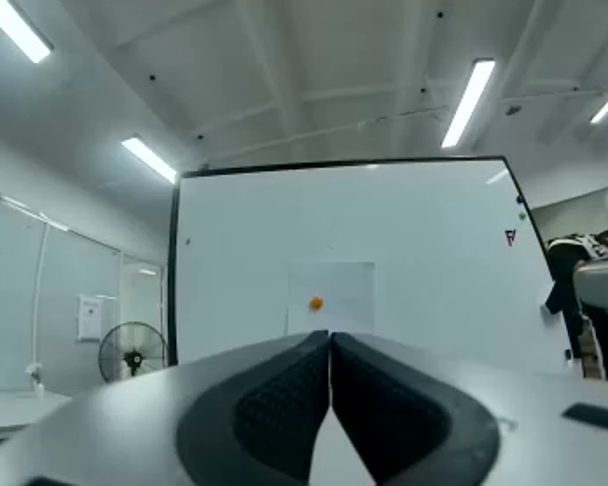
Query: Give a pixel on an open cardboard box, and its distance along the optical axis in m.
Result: no open cardboard box visible
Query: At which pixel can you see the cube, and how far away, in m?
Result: no cube in view
